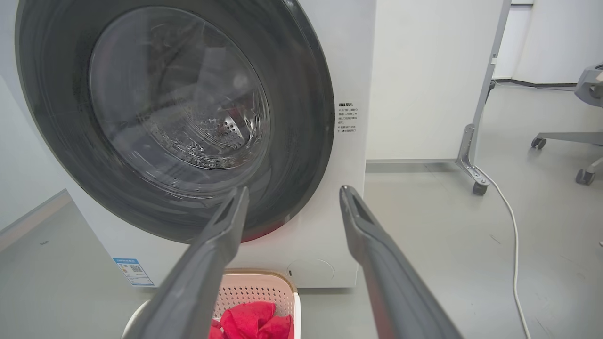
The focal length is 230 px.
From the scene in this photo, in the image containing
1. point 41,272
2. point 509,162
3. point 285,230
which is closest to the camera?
point 285,230

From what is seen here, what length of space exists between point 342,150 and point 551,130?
188.0 centimetres

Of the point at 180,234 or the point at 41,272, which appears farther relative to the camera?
the point at 41,272

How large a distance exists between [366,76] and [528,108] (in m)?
2.407

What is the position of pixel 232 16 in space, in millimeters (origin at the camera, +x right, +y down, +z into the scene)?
(-89, -222, 300)

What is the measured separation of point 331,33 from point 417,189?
0.851 metres

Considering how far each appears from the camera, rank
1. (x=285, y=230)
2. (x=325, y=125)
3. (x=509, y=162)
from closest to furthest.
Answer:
1. (x=325, y=125)
2. (x=285, y=230)
3. (x=509, y=162)

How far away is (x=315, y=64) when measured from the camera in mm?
315

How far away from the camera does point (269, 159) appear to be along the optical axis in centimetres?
40.6

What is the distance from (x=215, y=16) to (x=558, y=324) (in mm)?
874

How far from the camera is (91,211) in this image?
0.482 metres

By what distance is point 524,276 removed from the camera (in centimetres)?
59.1

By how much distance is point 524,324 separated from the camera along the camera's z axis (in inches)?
19.17

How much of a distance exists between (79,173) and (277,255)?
0.411m

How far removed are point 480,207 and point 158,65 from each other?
1057mm

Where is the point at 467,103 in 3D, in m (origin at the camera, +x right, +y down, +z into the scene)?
(0.665, -0.335, 0.926)

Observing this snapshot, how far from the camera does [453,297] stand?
22.30 inches

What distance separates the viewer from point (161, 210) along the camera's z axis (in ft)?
1.468

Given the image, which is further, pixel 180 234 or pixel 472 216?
pixel 472 216

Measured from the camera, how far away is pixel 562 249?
2.119ft

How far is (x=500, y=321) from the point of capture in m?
0.503

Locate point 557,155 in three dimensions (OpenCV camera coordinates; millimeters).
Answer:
(1341, -165, 1167)

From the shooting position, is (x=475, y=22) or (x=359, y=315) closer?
(x=359, y=315)
